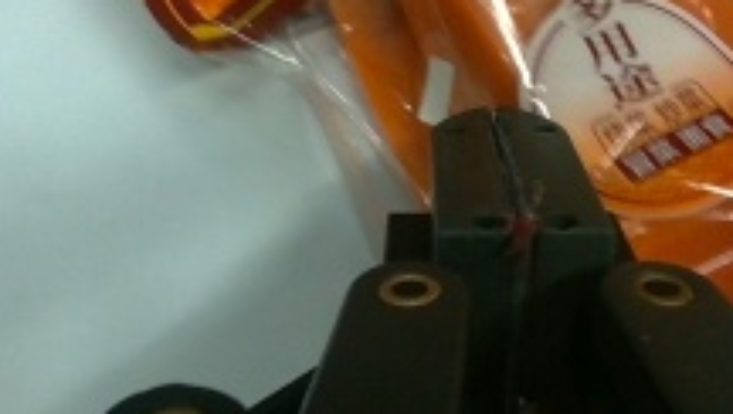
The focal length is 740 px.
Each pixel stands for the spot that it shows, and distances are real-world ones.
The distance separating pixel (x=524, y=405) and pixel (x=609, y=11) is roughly 2 in.
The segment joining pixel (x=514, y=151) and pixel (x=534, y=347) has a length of 1 in.
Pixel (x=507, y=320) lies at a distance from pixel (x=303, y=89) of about 2 in.
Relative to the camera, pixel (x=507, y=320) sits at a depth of 3 in.
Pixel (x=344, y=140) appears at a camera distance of 4 in.
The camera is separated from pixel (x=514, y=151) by 3 in.
